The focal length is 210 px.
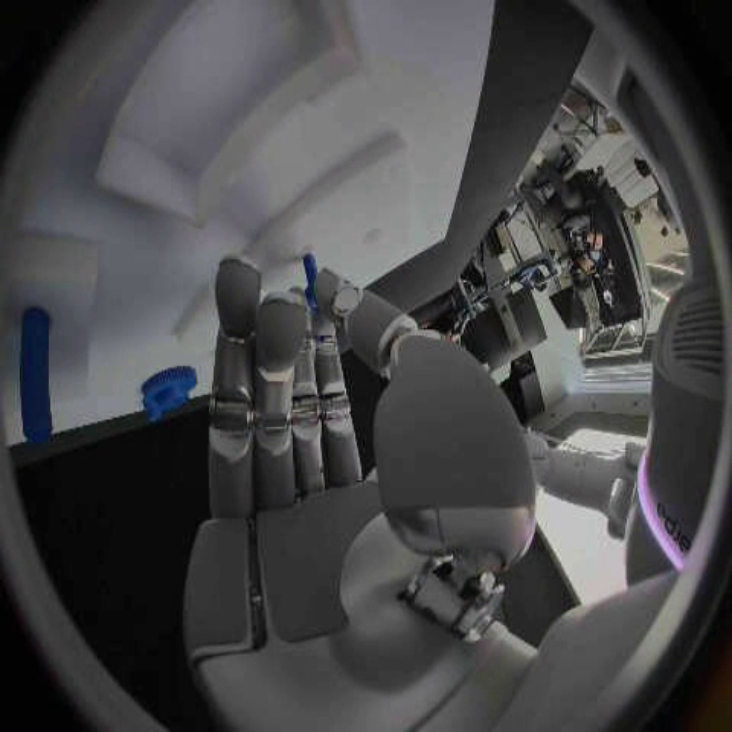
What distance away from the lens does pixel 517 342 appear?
3.477 feet

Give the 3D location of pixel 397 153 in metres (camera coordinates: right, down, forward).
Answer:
(0.019, -0.089, 0.085)

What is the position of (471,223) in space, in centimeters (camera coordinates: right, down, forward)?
(14.3, -14.5, 21.7)

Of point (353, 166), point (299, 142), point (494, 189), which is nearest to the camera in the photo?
point (299, 142)

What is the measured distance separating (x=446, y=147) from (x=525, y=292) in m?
1.449

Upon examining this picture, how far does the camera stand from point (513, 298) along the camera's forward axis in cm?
109.2

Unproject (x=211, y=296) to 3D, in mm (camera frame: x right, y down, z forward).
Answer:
(-99, -37, 113)

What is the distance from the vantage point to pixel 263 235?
96 mm

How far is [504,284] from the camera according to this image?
1.079m

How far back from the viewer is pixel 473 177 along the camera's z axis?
133 mm

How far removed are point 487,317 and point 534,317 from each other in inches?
13.27

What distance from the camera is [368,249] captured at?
165mm

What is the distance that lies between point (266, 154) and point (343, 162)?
1.46 inches

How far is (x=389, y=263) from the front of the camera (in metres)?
0.217

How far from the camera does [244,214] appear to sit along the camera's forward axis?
79 mm

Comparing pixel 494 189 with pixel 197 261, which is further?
pixel 494 189

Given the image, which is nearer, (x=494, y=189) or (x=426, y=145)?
(x=426, y=145)

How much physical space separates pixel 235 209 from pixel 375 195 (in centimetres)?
7.9

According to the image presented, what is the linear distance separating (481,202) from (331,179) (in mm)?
186

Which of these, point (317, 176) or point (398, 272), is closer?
point (317, 176)

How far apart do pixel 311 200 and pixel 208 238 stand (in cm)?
5.4

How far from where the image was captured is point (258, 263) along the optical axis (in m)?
0.110

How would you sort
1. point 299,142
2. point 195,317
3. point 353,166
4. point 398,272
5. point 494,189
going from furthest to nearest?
1. point 398,272
2. point 494,189
3. point 195,317
4. point 353,166
5. point 299,142
